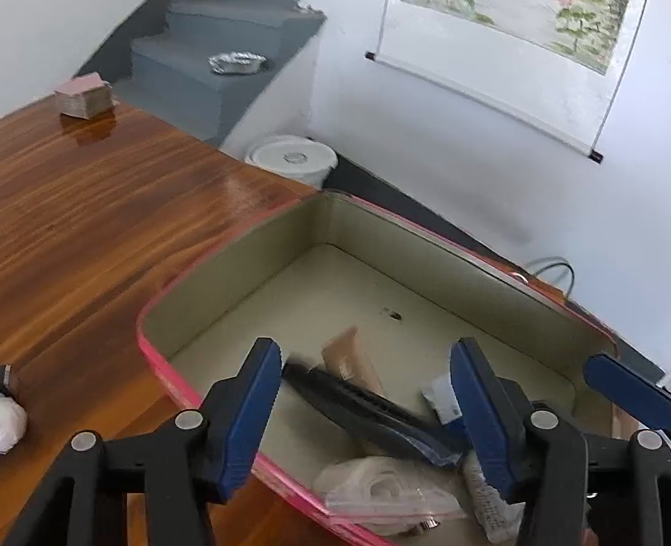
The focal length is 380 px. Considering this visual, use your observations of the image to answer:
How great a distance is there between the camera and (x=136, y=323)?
23.9 centimetres

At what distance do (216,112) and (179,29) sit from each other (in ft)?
2.522

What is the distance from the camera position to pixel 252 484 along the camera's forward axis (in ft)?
0.588

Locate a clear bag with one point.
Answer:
[388,491]

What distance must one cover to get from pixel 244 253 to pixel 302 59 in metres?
1.265

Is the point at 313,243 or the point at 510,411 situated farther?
the point at 313,243

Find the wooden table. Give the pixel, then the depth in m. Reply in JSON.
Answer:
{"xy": [61, 220], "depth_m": 0.299}

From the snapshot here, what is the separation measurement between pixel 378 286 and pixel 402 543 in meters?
0.185

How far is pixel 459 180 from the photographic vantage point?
1.150 meters

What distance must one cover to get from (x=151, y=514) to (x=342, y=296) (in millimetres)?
231

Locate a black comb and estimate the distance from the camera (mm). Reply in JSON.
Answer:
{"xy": [363, 408], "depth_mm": 174}

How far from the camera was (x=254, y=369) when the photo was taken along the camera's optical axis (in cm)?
9.9

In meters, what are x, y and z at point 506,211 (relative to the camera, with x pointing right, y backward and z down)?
(0.532, -1.084, -0.189)

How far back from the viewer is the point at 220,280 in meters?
0.233

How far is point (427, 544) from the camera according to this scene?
0.159 metres

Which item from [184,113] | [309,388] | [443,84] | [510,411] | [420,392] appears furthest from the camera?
[184,113]

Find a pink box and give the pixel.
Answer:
(197,395)

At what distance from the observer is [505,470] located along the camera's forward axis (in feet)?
0.216

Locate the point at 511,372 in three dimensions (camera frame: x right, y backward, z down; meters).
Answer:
(0.125, -0.244, 0.073)

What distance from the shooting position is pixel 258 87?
3.942 feet

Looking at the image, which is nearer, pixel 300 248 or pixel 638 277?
pixel 300 248
